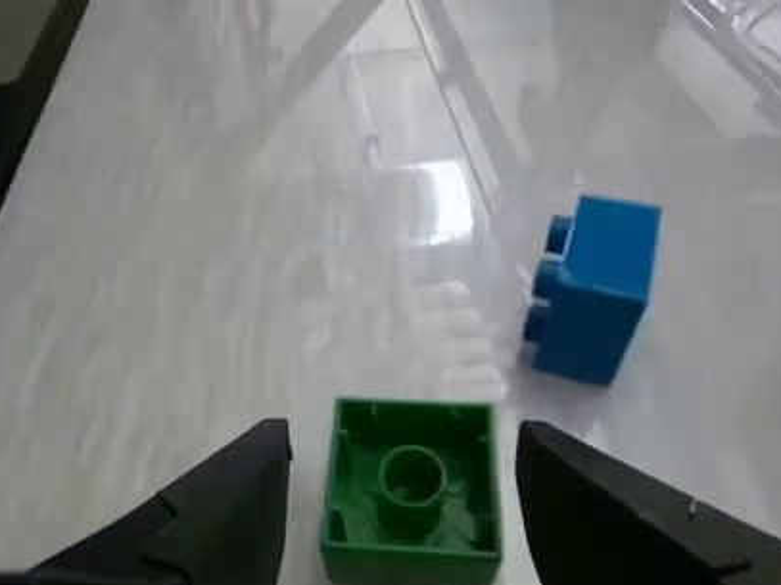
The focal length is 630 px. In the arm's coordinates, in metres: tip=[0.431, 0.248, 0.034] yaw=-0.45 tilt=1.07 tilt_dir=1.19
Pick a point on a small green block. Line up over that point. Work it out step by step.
Small green block: at (434, 514)
Going straight down, the gripper lands at: (408, 487)
Offset right in the picture ≈ 0.005 m
Offset up in the picture ≈ -0.005 m
Picture right, in the arm's axes = (cos(yaw), sin(yaw)) = (cos(-0.45), sin(-0.45)) = (0.900, -0.435)
Picture up, in the arm's axes = (-sin(yaw), cos(yaw)) = (0.435, 0.900)
Move = offset right * picture right + offset up * picture up = 0.005 * (0.900, -0.435) + (-0.005) * (0.435, 0.900) = (0.002, -0.007) m
Target = tip + move = (0.431, 0.248) + (0.002, -0.007) = (0.433, 0.241) m
Length of the move = sqrt(0.002^2 + (-0.007)^2) = 0.007 m
Already lined up (within 0.02 m)? 0.007 < 0.02, so yes
